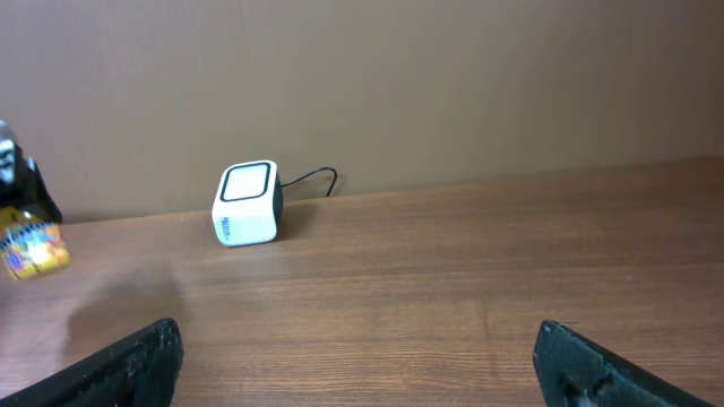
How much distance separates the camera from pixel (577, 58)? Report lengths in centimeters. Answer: Approximately 53 centimeters.
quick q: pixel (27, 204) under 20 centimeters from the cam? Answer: no
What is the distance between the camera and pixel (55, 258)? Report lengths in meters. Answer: It's about 0.43 meters away.
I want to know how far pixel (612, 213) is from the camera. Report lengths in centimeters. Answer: The camera is 47 centimeters from pixel (612, 213).
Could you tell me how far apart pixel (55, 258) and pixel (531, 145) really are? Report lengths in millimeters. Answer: Roughly 676 millimeters in a straight line.
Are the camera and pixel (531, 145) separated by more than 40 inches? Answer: no
